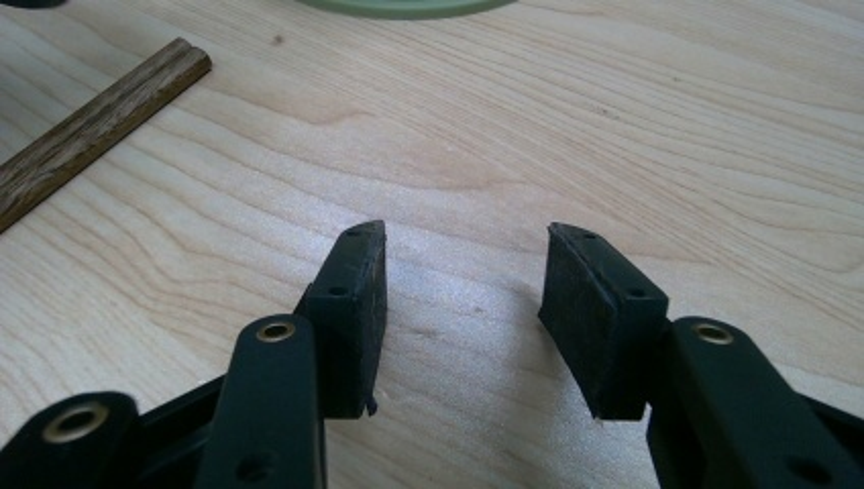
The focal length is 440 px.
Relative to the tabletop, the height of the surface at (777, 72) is 0.0 centimetres.
